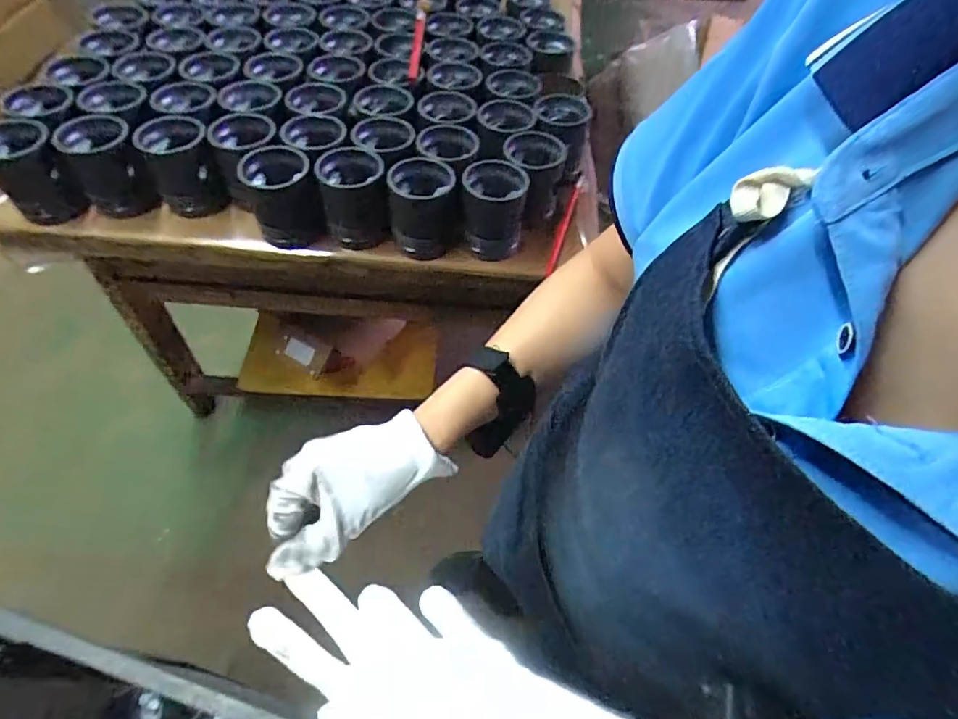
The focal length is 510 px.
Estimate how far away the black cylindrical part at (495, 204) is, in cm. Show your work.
Edge pixels: (495, 159), (495, 261)
Real size ≈ 14.8 cm
Size in the image = 261 - 159 = 102 px
Depth = focal length × real size / size in the image = 510 × 14.8 / 102 = 74.0 cm
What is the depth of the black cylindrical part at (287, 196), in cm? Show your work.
Edge pixels: (262, 147), (307, 248)
Real size ≈ 16.0 cm
Size in the image = √((307 - 262)² + (248 - 147)²) = 111 px
Depth = focal length × real size / size in the image = 510 × 16.0 / 111 = 73.5 cm
